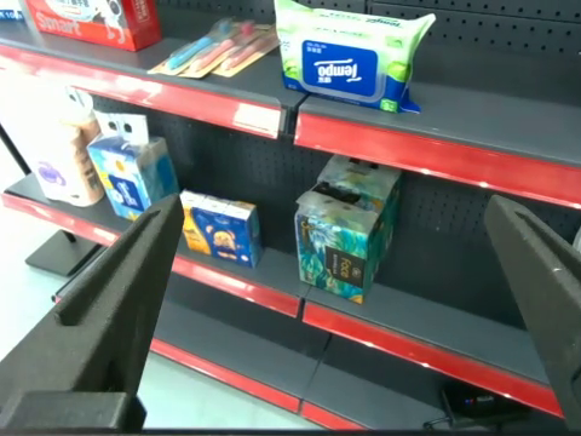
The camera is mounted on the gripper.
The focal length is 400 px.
Does the gap between the lens and pixel <205, 310> exceed 180 cm? Write 1 for yes and 0 for no. 0
Do you think pixel <102, 149> or pixel <427, 70> is closer to the camera? Answer in a sentence. Pixel <427, 70> is closest.
For pixel <512, 76> and pixel <159, 159>, which is farther from the camera? Answer in a sentence. It would be pixel <159, 159>.
Determine the distance from pixel <544, 273> to pixel <427, 70>. Tell me briefly. Straight line: 51.9 cm.
Not the pixel distance, the real one: how far is pixel <205, 310> from pixel <512, 76>? Tell me briefly. About 87.0 cm, straight-line.
